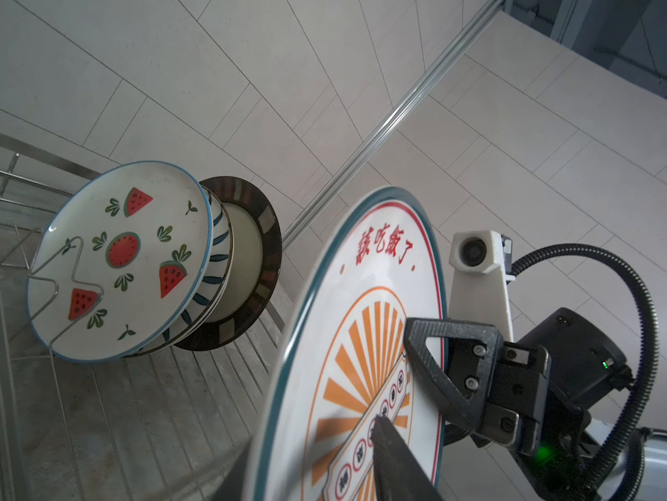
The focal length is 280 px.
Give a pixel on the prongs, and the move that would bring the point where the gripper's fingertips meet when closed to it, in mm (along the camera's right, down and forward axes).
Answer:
[70, 268], offset (-278, -39, 199)

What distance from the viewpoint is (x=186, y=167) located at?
1.902 ft

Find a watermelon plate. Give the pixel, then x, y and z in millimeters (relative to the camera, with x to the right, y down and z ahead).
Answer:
[122, 259], at (-224, 9, 290)

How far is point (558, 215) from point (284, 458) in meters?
0.846

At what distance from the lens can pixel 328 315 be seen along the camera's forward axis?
0.292 ft

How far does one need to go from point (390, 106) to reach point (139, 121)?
64.7 cm

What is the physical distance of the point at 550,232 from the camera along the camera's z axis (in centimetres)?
69.1

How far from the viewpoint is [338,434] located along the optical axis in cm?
9.9

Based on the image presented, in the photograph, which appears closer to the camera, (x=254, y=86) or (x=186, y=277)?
(x=186, y=277)

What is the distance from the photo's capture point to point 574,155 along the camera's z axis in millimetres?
705

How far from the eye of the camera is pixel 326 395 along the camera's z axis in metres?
0.090

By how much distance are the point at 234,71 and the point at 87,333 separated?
1.508ft

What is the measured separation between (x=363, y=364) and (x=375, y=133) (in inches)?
33.41

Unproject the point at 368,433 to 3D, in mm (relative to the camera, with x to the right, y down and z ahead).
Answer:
(15, 77, 122)

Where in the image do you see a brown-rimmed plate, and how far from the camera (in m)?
(264, 243), 0.364 m

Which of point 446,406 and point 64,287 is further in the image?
point 64,287

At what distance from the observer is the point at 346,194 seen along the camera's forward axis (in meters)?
0.904

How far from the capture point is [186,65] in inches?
18.39

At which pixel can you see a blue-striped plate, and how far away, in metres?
(220, 243), 0.304 metres

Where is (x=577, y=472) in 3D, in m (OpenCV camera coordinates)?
(0.207, 0.176, 0.232)
